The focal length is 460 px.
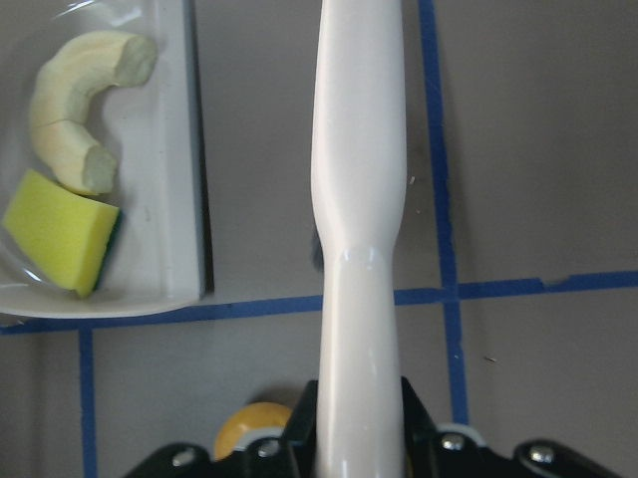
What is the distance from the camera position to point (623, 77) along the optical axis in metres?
0.280

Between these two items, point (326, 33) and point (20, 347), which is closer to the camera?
point (326, 33)

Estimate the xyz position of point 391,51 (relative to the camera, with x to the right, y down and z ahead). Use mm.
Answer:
(27, -71, 173)

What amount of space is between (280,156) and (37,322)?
201mm

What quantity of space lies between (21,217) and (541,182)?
334 millimetres

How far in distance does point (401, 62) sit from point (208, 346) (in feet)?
0.692

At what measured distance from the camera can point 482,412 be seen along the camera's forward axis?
0.279m

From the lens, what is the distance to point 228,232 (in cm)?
30.2

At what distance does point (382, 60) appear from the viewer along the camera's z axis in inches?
6.70

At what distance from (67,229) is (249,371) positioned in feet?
0.489

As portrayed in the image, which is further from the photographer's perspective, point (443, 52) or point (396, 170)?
point (443, 52)

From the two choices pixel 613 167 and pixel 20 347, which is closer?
pixel 613 167

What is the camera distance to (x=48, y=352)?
31.2 cm

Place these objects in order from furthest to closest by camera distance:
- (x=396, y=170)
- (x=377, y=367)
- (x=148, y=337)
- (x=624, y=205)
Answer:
1. (x=148, y=337)
2. (x=624, y=205)
3. (x=396, y=170)
4. (x=377, y=367)

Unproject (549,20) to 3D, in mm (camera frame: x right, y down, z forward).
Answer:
(143, -137, 286)

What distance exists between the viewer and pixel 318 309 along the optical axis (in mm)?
293

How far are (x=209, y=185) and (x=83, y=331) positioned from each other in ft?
0.426

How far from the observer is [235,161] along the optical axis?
0.304 metres

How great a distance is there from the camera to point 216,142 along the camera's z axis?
0.307 meters

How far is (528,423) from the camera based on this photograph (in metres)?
0.275

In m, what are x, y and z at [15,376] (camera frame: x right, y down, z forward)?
(-0.208, 0.093, 0.314)

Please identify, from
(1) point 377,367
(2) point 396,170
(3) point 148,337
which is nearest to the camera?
(1) point 377,367

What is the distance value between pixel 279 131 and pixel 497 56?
0.145 meters
